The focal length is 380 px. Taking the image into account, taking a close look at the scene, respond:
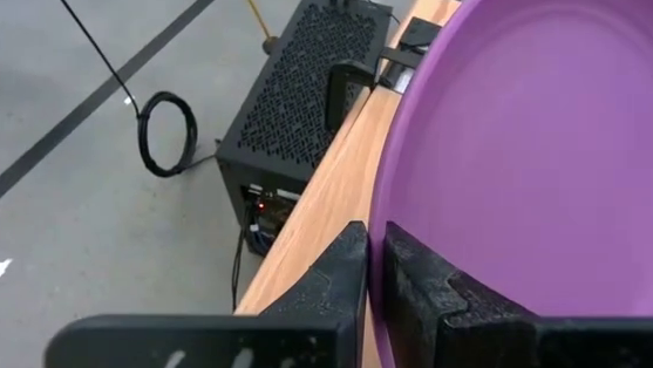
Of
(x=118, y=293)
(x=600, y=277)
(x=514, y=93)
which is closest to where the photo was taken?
(x=514, y=93)

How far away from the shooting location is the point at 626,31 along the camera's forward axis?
0.129 metres

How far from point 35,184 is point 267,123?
1078 millimetres

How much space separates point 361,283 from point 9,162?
5.468ft

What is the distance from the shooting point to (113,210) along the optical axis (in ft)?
4.075

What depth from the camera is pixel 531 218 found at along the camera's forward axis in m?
0.134

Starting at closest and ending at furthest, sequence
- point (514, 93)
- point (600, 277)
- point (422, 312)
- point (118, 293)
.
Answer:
1. point (422, 312)
2. point (514, 93)
3. point (600, 277)
4. point (118, 293)

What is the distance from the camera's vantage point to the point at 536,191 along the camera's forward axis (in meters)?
0.132

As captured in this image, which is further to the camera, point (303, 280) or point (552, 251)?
point (552, 251)

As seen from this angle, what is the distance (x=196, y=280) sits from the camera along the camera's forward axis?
1.134 m

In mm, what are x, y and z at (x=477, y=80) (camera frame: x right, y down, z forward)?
(48, -33, 117)

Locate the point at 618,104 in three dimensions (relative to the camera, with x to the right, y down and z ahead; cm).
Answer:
(10.7, -2.9, 13.5)

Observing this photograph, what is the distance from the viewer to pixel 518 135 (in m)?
0.126

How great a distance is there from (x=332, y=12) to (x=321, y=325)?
2.805 feet

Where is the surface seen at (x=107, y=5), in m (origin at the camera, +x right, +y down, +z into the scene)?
(-0.998, -0.815, 1.724)

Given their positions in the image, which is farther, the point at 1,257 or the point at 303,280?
the point at 1,257

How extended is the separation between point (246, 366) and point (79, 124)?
165.0 cm

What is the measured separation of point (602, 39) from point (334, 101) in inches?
14.96

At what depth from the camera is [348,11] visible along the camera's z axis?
809 mm

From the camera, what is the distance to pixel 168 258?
3.825 ft

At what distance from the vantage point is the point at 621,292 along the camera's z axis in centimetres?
14.6

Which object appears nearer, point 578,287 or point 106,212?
point 578,287

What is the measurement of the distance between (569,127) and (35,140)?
1.682m
